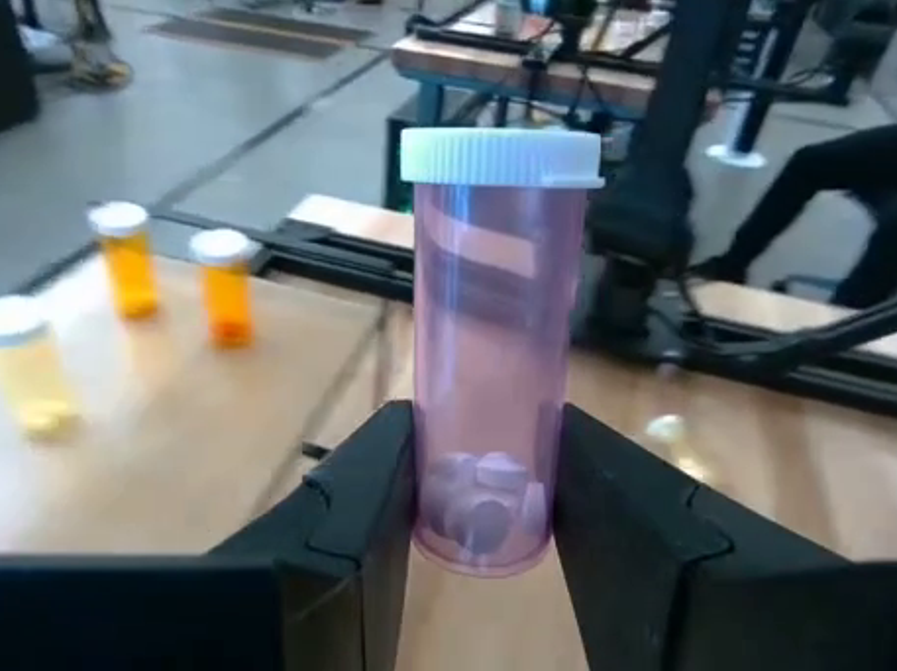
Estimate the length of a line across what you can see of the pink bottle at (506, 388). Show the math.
Real size ≈ 6.3 cm
Edge pixels: (500, 130), (511, 573)
Size in pixels = sqrt((511 - 500)^2 + (573 - 130)^2) = 443 px
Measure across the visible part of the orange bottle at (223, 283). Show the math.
Real size ≈ 6.5 cm
Edge pixels: (223, 230), (223, 346)
Size in pixels = 346 - 230 = 116 px
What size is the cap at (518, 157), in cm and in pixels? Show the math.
Real size ≈ 2.6 cm
Edge pixels: (400, 154), (598, 160)
Size in pixels = sqrt((598 - 400)^2 + (160 - 154)^2) = 198 px
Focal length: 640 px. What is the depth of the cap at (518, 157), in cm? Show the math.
Distance = focal length * real size / size in pixels = 640 * 2.6 / 198 = 8.4 cm
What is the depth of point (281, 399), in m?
0.321
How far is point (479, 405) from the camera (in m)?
0.089
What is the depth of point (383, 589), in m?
0.070
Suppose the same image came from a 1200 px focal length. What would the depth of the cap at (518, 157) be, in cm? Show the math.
Distance = focal length * real size / size in pixels = 1200 * 2.6 / 198 = 15.8 cm
